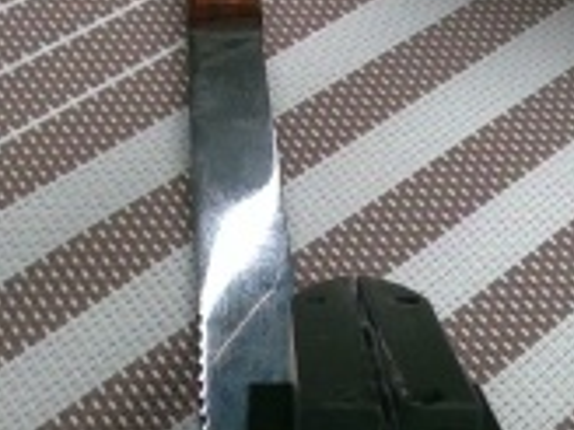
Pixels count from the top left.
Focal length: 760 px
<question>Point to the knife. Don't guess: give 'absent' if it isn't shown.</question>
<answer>(232,190)</answer>
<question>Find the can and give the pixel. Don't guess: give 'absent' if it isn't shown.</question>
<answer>absent</answer>
